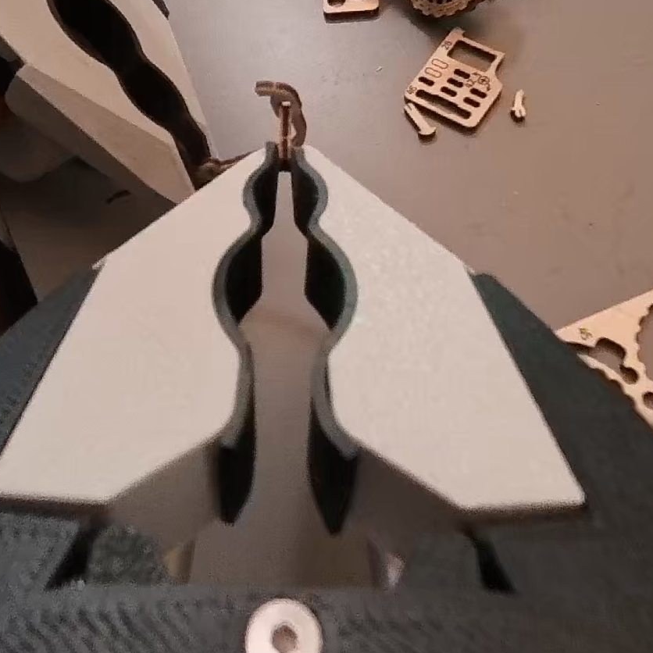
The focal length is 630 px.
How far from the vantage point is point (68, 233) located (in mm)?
214

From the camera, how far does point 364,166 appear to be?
212 mm

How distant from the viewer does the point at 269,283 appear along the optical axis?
0.20m

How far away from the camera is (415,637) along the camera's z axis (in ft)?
0.18

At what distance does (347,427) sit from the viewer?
0.247 feet

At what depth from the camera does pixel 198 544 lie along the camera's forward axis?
0.18 metres

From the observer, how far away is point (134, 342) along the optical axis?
83mm

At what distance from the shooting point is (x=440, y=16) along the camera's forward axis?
21.8cm

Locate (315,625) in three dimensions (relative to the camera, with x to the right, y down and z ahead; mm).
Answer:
(-1, 23, 57)

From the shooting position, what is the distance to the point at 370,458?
73 millimetres
